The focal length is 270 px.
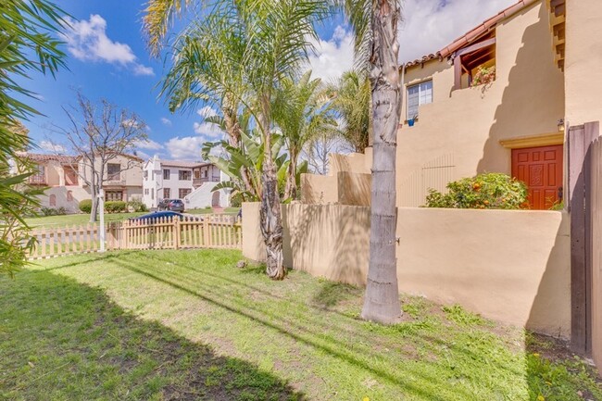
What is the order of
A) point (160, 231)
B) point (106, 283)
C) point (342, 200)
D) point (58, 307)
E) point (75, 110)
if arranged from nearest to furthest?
1. point (58, 307)
2. point (106, 283)
3. point (342, 200)
4. point (160, 231)
5. point (75, 110)

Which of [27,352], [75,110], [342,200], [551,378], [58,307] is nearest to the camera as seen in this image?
[551,378]

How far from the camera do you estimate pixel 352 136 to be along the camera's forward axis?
14.2 m

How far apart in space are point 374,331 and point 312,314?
1.10 metres

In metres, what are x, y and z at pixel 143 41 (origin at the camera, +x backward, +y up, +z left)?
(-7.44, 4.37, 4.34)

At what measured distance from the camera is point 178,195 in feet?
147

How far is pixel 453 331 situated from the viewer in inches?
154

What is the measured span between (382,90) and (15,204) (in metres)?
4.30

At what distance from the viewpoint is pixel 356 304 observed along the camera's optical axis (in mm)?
4996

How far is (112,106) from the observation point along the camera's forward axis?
2370 cm

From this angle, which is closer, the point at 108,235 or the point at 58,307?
the point at 58,307

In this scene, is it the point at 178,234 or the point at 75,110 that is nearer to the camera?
the point at 178,234

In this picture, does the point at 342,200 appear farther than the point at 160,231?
No

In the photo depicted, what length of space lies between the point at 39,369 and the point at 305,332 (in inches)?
130

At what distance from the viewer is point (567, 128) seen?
4062mm

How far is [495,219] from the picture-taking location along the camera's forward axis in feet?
13.8

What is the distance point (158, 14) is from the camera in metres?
6.68

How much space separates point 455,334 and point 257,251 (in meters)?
5.98

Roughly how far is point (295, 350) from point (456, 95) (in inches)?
327

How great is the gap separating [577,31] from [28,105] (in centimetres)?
684

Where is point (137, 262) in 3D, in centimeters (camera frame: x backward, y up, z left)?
(-810, -186, 489)

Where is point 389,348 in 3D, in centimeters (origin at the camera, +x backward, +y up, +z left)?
(-346, -189, -113)

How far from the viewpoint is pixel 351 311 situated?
15.3 ft
